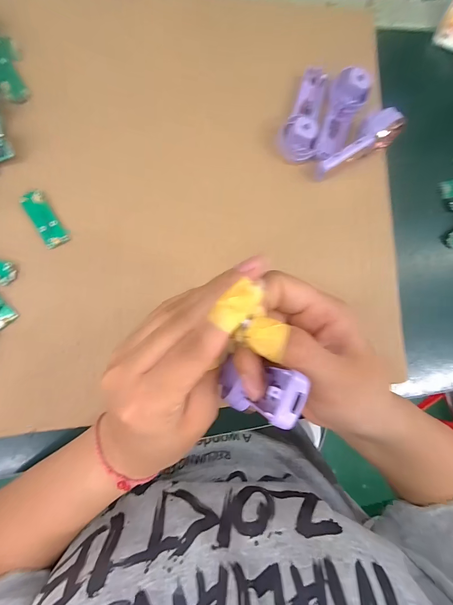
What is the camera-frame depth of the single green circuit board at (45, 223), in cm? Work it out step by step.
Edges: (27, 192), (60, 245)
Physical span across the line of sight ≈ 5.3 cm
Apparent span = √((60 - 27)² + (245 - 192)²) = 62 px
Focal length ≈ 290 px
Depth = focal length · physical span / apparent span = 290 · 5.3 / 62 = 24.8 cm
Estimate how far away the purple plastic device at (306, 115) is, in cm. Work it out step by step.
Edges: (315, 68), (292, 162)
Physical span across the line of sight ≈ 9.3 cm
Apparent span = √((315 - 292)² + (162 - 68)²) = 97 px
Depth = focal length · physical span / apparent span = 290 · 9.3 / 97 = 27.8 cm
